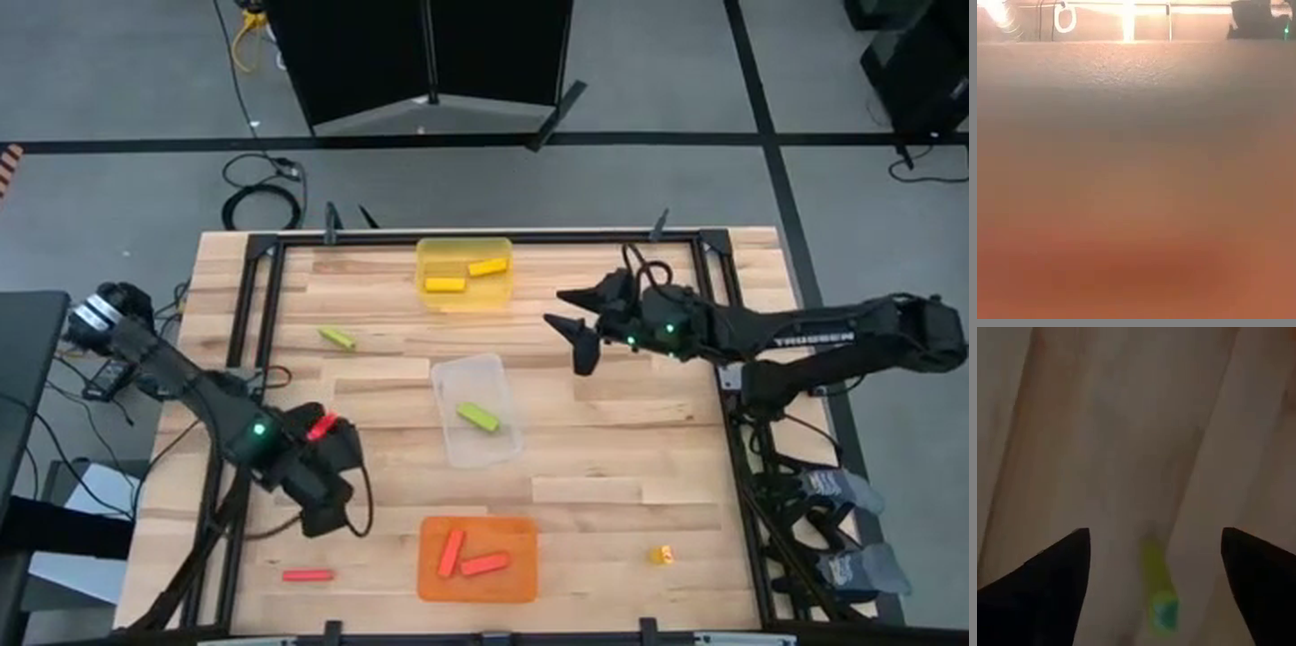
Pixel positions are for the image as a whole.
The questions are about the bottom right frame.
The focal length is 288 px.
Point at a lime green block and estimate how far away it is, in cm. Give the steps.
Location: (1160, 587)
Edges: (1144, 587), (1172, 584)
Apparent size = √((1172 - 1144)² + (587 - 584)²) = 28 px
Physical size ≈ 1.6 cm
Distance from the camera = focal length × physical size / apparent size = 288 × 1.6 / 28 = 16.5 cm
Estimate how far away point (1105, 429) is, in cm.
20.8
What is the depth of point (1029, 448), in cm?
20.9
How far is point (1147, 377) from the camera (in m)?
0.20
